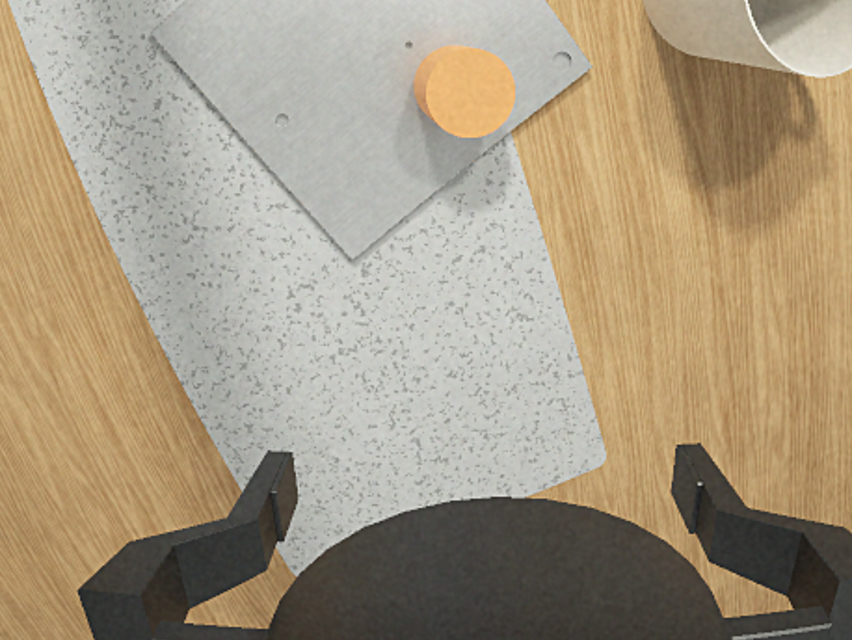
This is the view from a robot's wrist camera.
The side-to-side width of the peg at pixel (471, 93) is 5 cm.
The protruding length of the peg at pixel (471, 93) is 5 cm.
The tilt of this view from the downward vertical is 24°.
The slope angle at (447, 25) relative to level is 0°.
